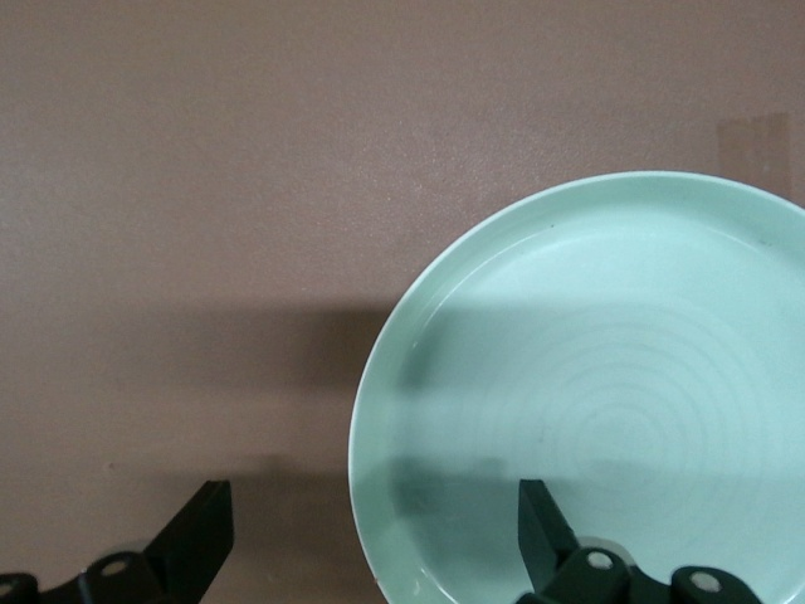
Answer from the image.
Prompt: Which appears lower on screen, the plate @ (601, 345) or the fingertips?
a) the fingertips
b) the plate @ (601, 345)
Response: a

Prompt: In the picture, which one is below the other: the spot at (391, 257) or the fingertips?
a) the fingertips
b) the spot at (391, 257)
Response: a

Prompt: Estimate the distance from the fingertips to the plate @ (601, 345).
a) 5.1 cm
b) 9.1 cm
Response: b

